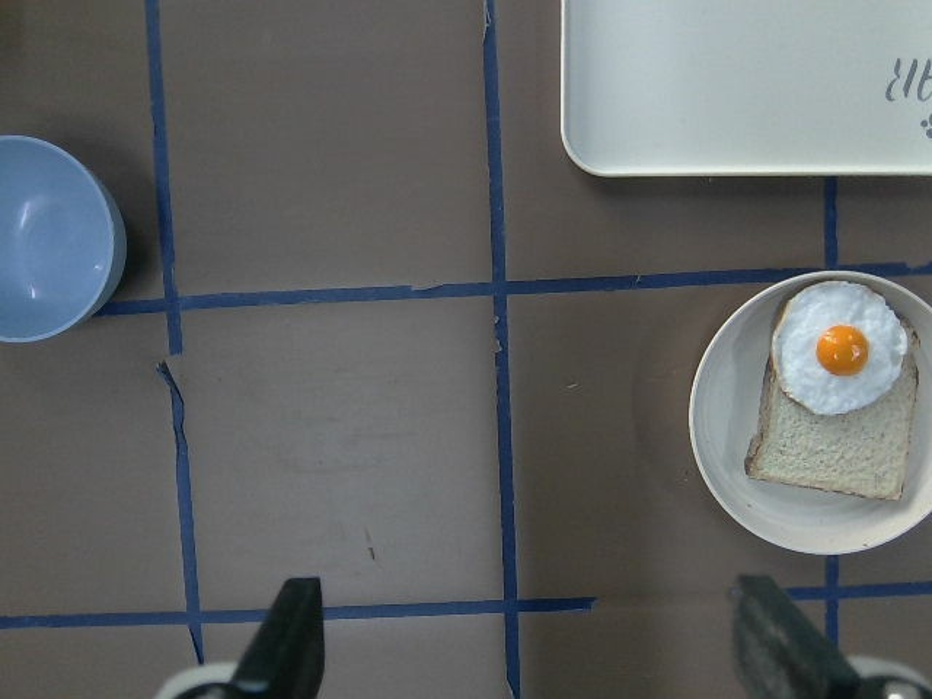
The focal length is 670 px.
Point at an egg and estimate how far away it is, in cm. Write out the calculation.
Pixel: (839, 345)
Opposite edges: (801, 402), (874, 292)
Size in the image = √((874 - 801)² + (402 - 292)²) = 132 px
True size ≈ 9.0 cm
Depth = focal length · true size / size in the image = 670 · 9.0 / 132 = 45.7 cm
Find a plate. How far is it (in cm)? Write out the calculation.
Pixel: (807, 520)
Opposite edges: (810, 274), (810, 552)
Size in the image = 552 - 274 = 278 px
True size ≈ 19.8 cm
Depth = focal length · true size / size in the image = 670 · 19.8 / 278 = 47.7 cm
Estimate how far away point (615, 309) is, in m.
0.49
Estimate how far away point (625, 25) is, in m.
0.47
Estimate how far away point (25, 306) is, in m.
0.48
